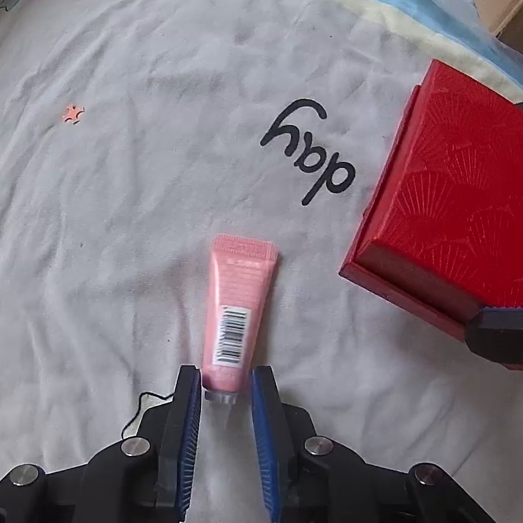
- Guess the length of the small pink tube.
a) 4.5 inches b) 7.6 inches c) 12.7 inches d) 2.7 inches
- d
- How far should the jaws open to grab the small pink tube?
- 0.9 inches.
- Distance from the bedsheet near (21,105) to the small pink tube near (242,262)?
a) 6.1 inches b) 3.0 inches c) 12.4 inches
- a
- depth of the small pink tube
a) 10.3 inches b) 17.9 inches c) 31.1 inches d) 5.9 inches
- d
